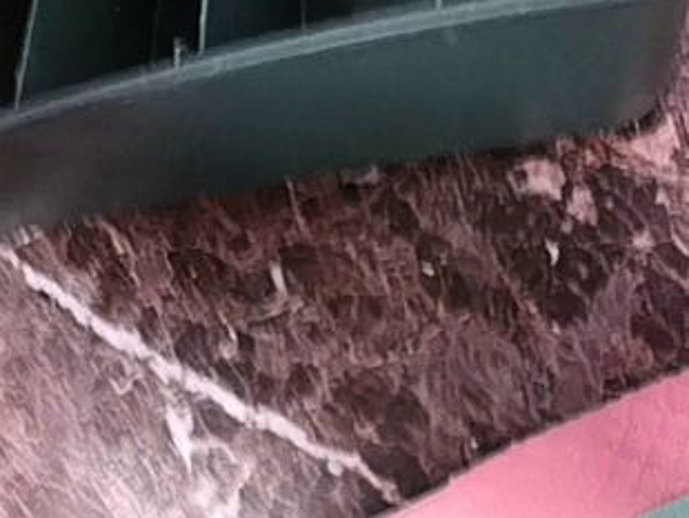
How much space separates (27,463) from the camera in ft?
0.79

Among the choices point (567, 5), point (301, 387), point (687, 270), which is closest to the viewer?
point (567, 5)

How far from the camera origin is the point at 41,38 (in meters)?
0.20

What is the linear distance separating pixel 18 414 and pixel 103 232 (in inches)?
2.79

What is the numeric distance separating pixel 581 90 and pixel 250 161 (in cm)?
9.0

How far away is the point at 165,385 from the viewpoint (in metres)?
0.23

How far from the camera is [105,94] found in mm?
159

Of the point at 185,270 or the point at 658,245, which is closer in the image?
the point at 658,245

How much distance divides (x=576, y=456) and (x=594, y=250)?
5.9cm

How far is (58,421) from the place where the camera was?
24.2 centimetres

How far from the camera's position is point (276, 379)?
221 millimetres

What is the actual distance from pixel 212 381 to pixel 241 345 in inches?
0.56

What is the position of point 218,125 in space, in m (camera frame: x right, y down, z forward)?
(-0.030, -0.032, 0.180)

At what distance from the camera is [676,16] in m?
0.15

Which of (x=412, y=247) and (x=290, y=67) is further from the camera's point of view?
(x=412, y=247)

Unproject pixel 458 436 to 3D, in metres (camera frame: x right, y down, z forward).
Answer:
(0.031, 0.048, 0.199)

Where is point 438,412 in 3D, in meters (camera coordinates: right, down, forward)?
(0.025, 0.042, 0.203)

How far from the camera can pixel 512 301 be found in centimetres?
20.5

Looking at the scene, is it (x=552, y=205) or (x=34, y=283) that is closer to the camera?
(x=552, y=205)

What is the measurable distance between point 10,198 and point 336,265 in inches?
4.09

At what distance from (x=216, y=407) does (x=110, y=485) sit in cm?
4.6

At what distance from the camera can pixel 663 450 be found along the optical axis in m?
0.17

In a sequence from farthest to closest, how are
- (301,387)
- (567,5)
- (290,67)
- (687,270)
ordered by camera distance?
(301,387), (687,270), (290,67), (567,5)
